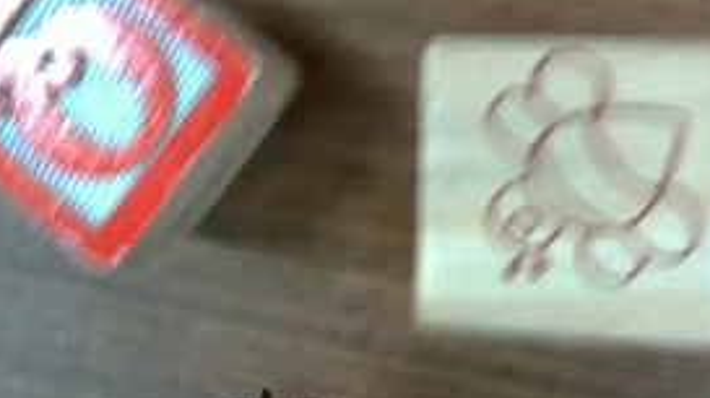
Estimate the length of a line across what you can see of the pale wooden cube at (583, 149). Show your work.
Physical span ≈ 3.0 cm
Endpoints: (579, 342), (586, 37)
Span in the image = sqrt((586 - 579)^2 + (342 - 37)^2) = 305 px
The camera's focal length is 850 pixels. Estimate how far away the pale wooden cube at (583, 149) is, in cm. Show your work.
Distance from the camera = focal length * physical span / span in the image = 850 * 3.0 / 305 = 8.4 cm
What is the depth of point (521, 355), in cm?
11.4
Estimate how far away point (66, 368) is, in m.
0.128
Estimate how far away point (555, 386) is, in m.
0.113
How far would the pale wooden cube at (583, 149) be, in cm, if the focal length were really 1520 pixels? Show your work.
Distance from the camera = focal length * physical span / span in the image = 1520 * 3.0 / 305 = 15.0 cm
